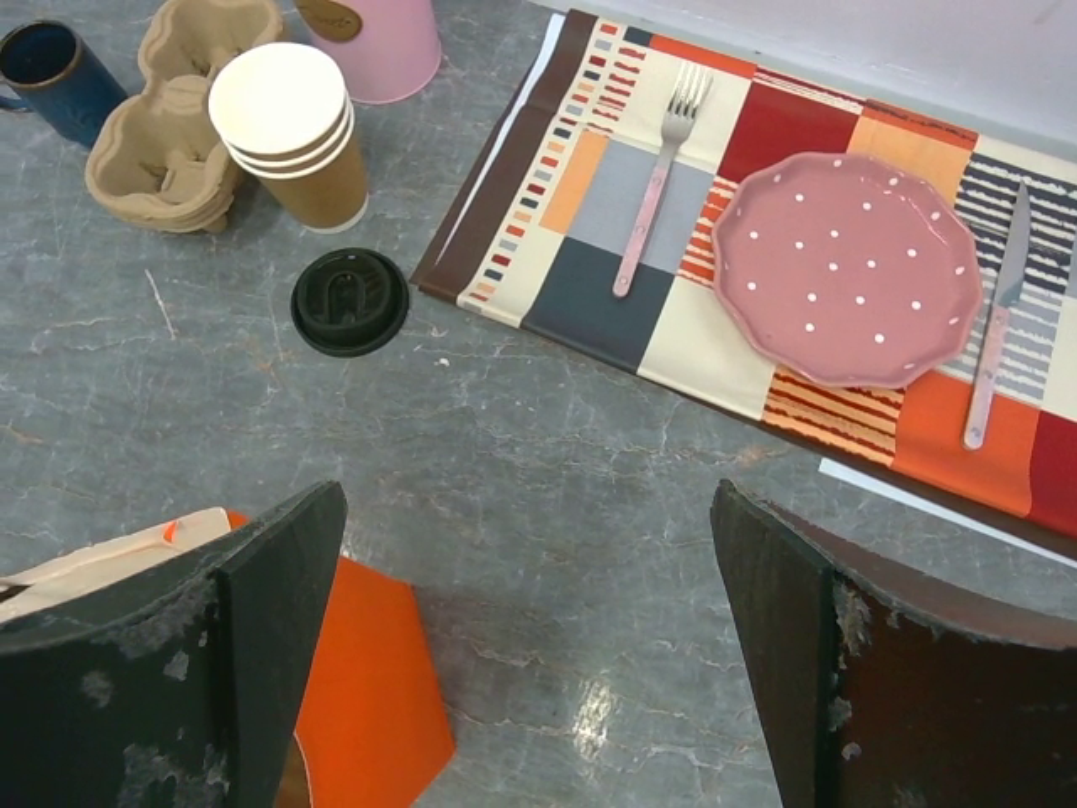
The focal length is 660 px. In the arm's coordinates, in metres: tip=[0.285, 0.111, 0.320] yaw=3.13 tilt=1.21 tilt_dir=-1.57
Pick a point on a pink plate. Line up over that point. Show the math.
Pink plate: at (847, 266)
Spot straight below the gripper: (546, 593)
Offset right in the picture ≈ 0.231 m
Offset up in the picture ≈ 0.233 m
Picture right, in the arm's axes = (cos(yaw), sin(yaw)) = (cos(3.13), sin(3.13)) = (-1.000, 0.012)
Picture up, in the arm's axes = (-sin(yaw), cos(yaw)) = (-0.012, -1.000)
Move = offset right × picture right + offset up × picture up = 0.231 × (-1.000, 0.012) + 0.233 × (-0.012, -1.000) = (-0.234, -0.230) m
Goal = tip + move = (0.285, 0.111) + (-0.234, -0.230) = (0.051, -0.119) m
Distance to move = √((-0.234)² + (-0.230)²) = 0.328 m
Already lined up (within 0.02 m)? 0.328 ≥ 0.02, so no
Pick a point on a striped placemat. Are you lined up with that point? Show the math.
Striped placemat: at (589, 253)
Spot straight below the gripper: (546, 593)
Offset right in the picture ≈ 0.038 m
Offset up in the picture ≈ 0.254 m
Picture right, in the arm's axes = (cos(yaw), sin(yaw)) = (cos(3.13), sin(3.13)) = (-1.000, 0.012)
Picture up, in the arm's axes = (-sin(yaw), cos(yaw)) = (-0.012, -1.000)
Move = offset right × picture right + offset up × picture up = 0.038 × (-1.000, 0.012) + 0.254 × (-0.012, -1.000) = (-0.041, -0.254) m
Goal = tip + move = (0.285, 0.111) + (-0.041, -0.254) = (0.244, -0.143) m
Distance to move = √((-0.041)² + (-0.254)²) = 0.257 m
Lined up (within 0.02 m)? 0.257 ≥ 0.02, so no
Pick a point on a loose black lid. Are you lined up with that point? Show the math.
Loose black lid: at (350, 302)
Spot straight below the gripper: (546, 593)
Offset right in the picture ≈ -0.142 m
Offset up in the picture ≈ 0.209 m
Picture right, in the arm's axes = (cos(yaw), sin(yaw)) = (cos(3.13), sin(3.13)) = (-1.000, 0.012)
Picture up, in the arm's axes = (-sin(yaw), cos(yaw)) = (-0.012, -1.000)
Move = offset right × picture right + offset up × picture up = -0.142 × (-1.000, 0.012) + 0.209 × (-0.012, -1.000) = (0.139, -0.211) m
Goal = tip + move = (0.285, 0.111) + (0.139, -0.211) = (0.424, -0.100) m
Distance to move = √(0.139² + (-0.211)²) = 0.253 m
Lined up (within 0.02 m)? 0.253 ≥ 0.02, so no
